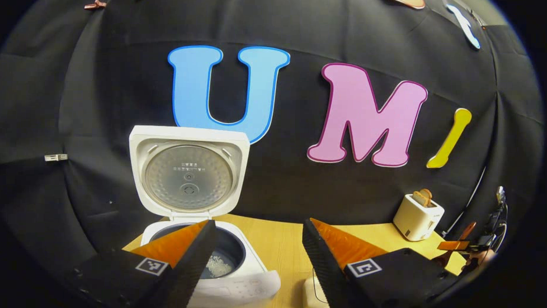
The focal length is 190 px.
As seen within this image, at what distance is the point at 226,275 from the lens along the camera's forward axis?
0.860 feet

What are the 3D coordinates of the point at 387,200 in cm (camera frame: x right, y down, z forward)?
(44.1, 21.4, 61.3)

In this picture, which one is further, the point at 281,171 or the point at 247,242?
the point at 281,171

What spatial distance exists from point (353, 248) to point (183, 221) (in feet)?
1.409

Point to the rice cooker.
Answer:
(238, 287)

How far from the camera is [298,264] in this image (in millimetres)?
473

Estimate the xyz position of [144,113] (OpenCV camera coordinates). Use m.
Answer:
(-0.401, -0.135, 0.473)

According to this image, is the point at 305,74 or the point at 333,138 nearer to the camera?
the point at 305,74

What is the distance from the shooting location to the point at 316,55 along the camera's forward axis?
16.27 inches

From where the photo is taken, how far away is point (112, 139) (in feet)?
1.656

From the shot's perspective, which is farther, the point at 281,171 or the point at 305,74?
the point at 281,171

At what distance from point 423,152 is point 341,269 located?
0.649 meters

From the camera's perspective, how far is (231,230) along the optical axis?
16.06 inches

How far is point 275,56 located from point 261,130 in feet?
0.746

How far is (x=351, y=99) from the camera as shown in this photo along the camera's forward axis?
1.473 feet

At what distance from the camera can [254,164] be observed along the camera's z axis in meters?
0.547

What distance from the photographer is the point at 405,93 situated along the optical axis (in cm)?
42.8

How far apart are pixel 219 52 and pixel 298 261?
711 mm
